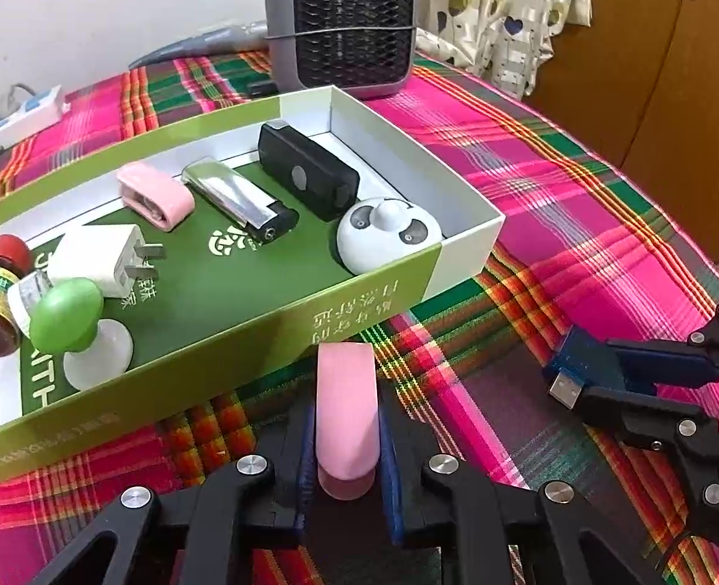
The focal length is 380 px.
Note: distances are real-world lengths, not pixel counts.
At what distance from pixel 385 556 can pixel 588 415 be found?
90mm

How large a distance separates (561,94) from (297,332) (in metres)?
1.04

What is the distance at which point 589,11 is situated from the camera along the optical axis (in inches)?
23.92

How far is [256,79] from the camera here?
307 millimetres

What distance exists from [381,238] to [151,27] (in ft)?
1.83

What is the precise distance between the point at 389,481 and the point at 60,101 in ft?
1.48

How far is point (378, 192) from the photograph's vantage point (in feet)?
0.65

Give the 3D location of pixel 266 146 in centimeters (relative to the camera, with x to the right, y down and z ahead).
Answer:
(-5.0, -7.9, 19.1)

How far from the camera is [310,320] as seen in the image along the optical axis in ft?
0.39

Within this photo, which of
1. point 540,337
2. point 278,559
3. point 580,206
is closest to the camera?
point 278,559

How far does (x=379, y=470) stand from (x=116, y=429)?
8.7 cm

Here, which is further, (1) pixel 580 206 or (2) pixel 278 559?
(1) pixel 580 206

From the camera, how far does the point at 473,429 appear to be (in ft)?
0.41

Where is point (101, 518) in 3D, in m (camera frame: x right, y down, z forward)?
(-0.051, 0.045, 0.052)

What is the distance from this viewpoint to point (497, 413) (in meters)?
0.13

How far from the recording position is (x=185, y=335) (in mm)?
136

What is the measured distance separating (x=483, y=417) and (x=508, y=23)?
35.77 inches

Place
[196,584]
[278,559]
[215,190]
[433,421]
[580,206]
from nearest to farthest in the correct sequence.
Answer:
1. [196,584]
2. [278,559]
3. [433,421]
4. [215,190]
5. [580,206]

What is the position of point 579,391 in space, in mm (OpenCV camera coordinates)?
(84, 37, 123)

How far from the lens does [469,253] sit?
0.483ft

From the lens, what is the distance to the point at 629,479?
0.363 ft

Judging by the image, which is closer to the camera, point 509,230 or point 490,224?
point 490,224

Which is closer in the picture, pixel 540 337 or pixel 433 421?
pixel 433 421
